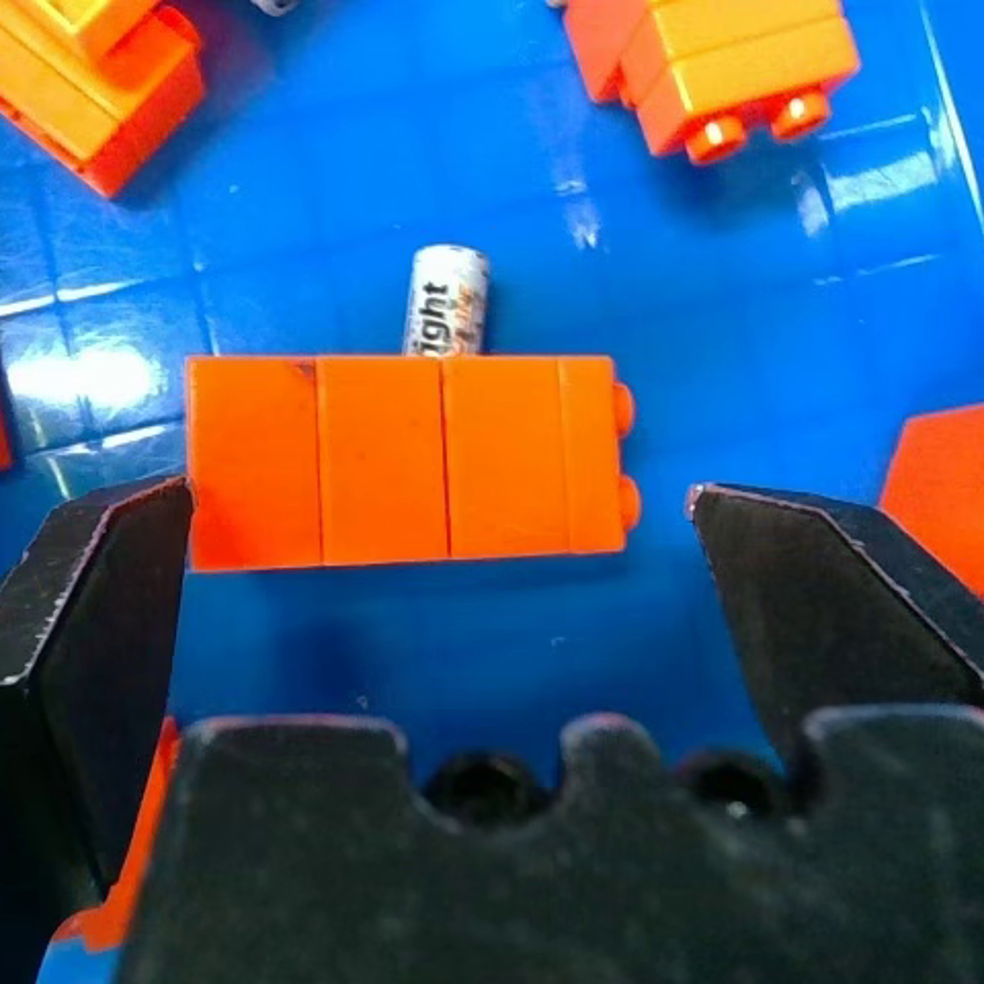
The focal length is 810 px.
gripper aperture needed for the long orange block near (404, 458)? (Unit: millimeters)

~17 millimeters

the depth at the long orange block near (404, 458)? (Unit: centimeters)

~11.5 centimeters

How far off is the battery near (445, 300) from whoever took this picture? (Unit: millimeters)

~131 millimeters

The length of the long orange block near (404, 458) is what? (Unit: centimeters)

~3.0 centimeters

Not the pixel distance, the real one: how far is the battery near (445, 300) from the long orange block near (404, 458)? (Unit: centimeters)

~3.2 centimeters

